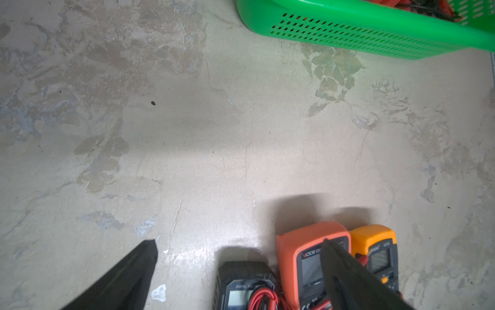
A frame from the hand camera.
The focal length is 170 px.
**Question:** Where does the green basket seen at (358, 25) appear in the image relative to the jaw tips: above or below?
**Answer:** Above.

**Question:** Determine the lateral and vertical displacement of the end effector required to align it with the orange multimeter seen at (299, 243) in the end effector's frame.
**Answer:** 59 millimeters to the right; 69 millimeters down.

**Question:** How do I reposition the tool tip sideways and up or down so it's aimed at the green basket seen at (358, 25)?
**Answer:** 102 millimeters to the right; 111 millimeters up.

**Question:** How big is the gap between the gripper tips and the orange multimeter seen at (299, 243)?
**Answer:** 106 millimeters.

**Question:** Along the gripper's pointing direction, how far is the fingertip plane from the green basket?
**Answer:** 117 millimeters.

